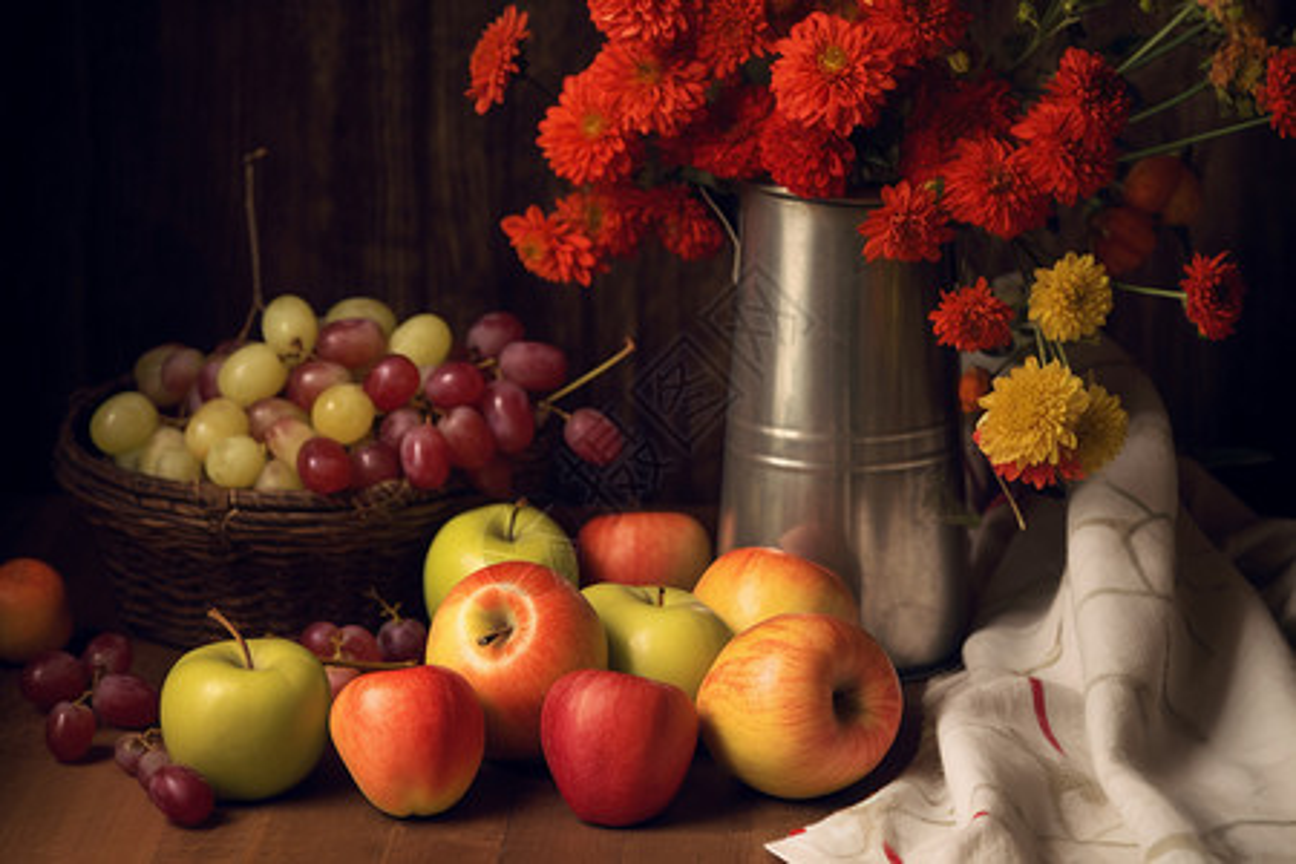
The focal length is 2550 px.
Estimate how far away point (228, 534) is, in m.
1.16
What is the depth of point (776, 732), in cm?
104.7
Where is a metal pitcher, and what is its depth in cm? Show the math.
Pixel: (845, 419)
Edge pixels: (776, 188), (914, 672)
Size in pixels = sqrt((914 - 776)^2 + (672 - 188)^2) = 503 px
True size: about 22.7 cm
Distance from the camera = focal length * true size / size in pixels = 2550 * 22.7 / 503 = 115.1 cm
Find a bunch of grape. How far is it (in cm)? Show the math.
Pixel: (349, 404)
Edge pixels: (96, 410), (632, 347)
Size in pixels = sqrt((632 - 96)^2 + (410 - 347)^2) = 540 px
True size: about 25.6 cm
Distance from the camera = focal length * true size / size in pixels = 2550 * 25.6 / 540 = 120.9 cm
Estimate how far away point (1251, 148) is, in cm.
134.9
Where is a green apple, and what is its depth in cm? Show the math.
Pixel: (246, 715)
Edge pixels: (159, 712), (326, 715)
Size in pixels = sqrt((326 - 159)^2 + (715 - 712)^2) = 167 px
True size: about 6.9 cm
Distance from the camera = focal length * true size / size in pixels = 2550 * 6.9 / 167 = 105.4 cm
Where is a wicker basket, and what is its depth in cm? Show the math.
Pixel: (246, 545)
Edge pixels: (90, 522), (419, 568)
Size in pixels = sqrt((419 - 90)^2 + (568 - 522)^2) = 332 px
True size: about 15.3 cm
Distance from the camera = focal length * true size / size in pixels = 2550 * 15.3 / 332 = 117.5 cm
